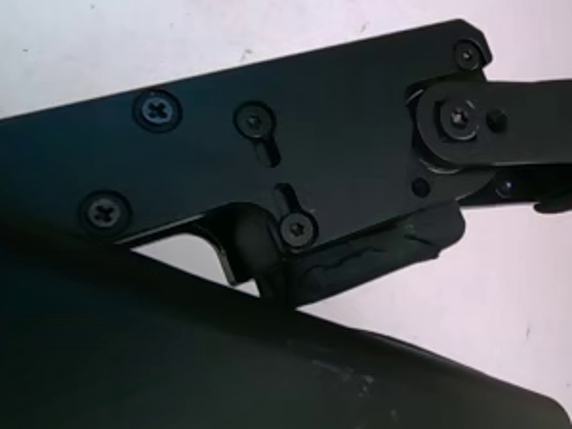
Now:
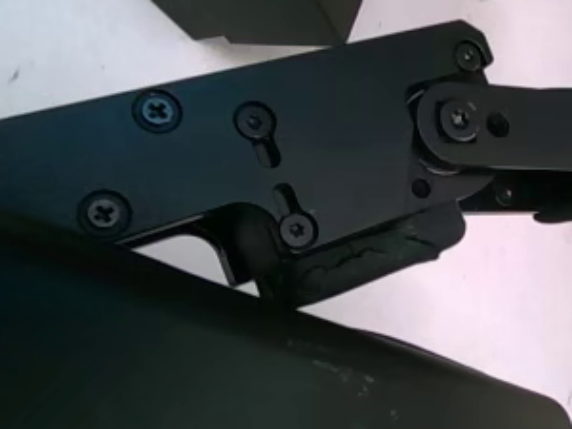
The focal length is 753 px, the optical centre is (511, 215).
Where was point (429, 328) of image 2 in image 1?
hidden
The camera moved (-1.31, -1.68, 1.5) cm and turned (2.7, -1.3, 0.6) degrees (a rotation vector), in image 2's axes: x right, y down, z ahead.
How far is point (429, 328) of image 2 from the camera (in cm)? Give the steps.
Match in image 1: hidden, so can't triangulate
Depth by eye ≈ 37.4 cm
